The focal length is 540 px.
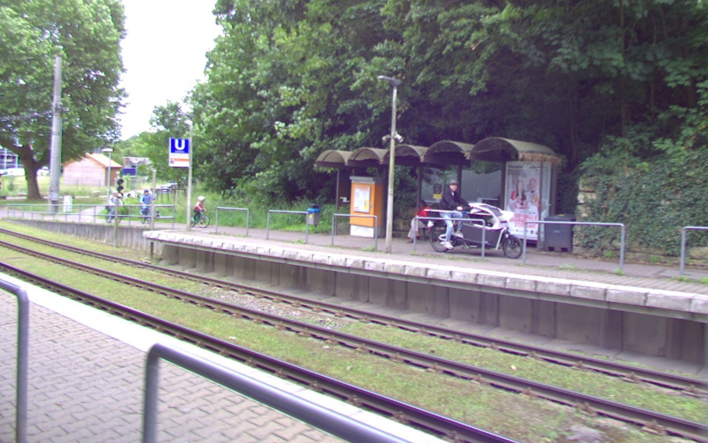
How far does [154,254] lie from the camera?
2174cm

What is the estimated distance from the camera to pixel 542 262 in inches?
472

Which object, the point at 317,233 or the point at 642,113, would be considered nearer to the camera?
the point at 642,113

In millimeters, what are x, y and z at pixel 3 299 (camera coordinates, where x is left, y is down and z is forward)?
(5051, 1079, 8461)

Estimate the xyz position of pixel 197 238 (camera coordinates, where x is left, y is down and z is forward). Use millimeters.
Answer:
(5746, 554, 20811)

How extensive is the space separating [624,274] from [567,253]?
3224 millimetres

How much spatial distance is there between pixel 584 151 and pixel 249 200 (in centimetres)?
1732

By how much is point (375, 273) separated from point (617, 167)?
6073 mm

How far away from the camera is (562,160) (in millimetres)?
14154

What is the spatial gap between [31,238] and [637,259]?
101ft

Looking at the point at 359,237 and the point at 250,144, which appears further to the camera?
the point at 250,144

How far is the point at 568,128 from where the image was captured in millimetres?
14612

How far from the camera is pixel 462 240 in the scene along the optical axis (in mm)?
12619

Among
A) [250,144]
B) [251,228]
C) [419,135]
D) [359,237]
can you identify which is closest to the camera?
[359,237]

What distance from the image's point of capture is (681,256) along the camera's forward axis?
10495mm

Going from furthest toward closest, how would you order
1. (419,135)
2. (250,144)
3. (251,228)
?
(250,144) → (251,228) → (419,135)

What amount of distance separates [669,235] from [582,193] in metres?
3.02

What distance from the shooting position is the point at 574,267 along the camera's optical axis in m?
11.2

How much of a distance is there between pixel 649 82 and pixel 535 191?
3.71 meters

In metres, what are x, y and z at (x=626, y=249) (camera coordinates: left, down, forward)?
(-5.89, 0.61, 11.24)

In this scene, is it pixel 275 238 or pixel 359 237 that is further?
pixel 275 238

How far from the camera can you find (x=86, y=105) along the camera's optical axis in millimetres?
54278

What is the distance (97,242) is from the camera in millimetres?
26119
